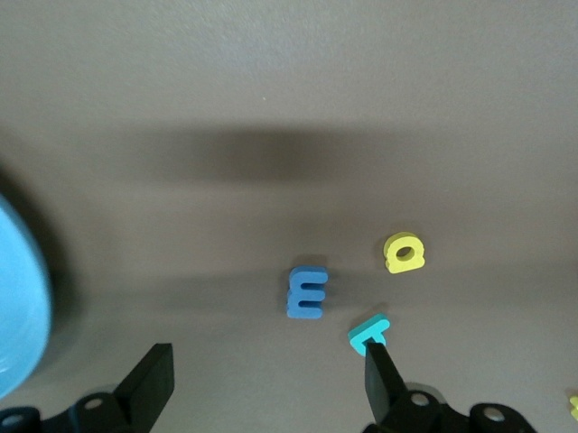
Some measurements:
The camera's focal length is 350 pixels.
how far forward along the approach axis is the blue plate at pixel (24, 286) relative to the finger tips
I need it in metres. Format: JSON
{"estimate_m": 0.041}
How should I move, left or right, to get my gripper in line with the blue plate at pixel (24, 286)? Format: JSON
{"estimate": "left"}
